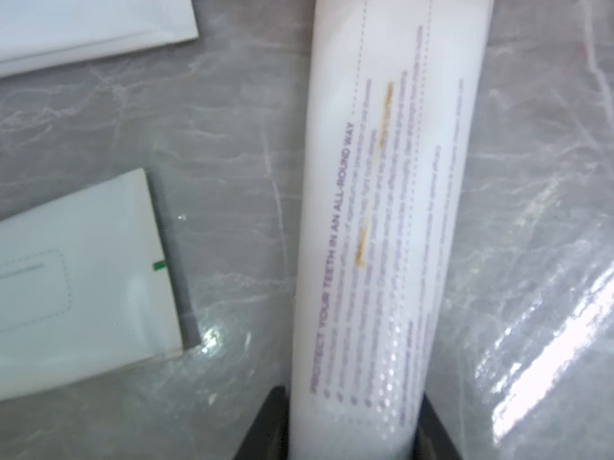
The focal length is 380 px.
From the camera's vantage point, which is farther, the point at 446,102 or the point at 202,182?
the point at 202,182

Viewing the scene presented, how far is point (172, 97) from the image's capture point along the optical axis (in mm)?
112

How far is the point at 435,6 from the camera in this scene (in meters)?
0.082

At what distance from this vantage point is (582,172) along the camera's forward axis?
91 millimetres

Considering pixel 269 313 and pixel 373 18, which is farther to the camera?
pixel 269 313

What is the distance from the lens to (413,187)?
3.12 inches

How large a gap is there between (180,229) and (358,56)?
0.216 feet

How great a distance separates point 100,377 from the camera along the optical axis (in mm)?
115

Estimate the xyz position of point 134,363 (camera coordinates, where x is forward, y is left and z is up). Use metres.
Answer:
(0.106, 0.043, -0.032)

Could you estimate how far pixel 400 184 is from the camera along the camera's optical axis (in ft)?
0.261

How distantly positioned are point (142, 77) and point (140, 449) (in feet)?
0.319

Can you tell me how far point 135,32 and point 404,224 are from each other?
87mm

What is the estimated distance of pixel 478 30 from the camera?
3.26 inches

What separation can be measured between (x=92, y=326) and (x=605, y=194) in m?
0.135

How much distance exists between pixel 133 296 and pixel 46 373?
0.082 feet

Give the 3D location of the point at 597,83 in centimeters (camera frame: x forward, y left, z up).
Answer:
(9.0, -7.8, 3.7)

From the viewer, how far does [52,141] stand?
0.390 ft

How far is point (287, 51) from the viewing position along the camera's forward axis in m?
0.105

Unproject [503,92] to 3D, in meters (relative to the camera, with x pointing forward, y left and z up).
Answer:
(0.095, -0.053, 0.035)

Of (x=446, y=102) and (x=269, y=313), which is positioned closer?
(x=446, y=102)

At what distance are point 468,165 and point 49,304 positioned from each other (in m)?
0.112
